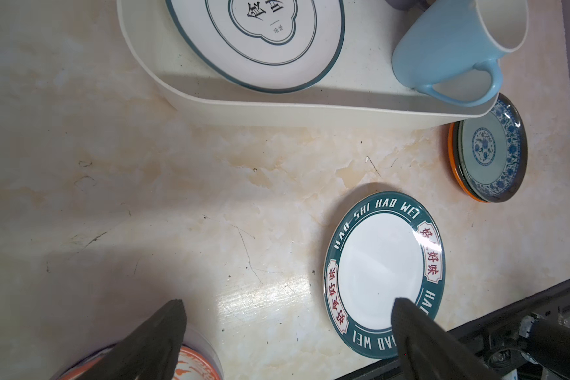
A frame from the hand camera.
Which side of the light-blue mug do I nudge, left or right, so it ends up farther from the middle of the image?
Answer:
left
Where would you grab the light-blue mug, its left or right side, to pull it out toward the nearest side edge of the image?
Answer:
right
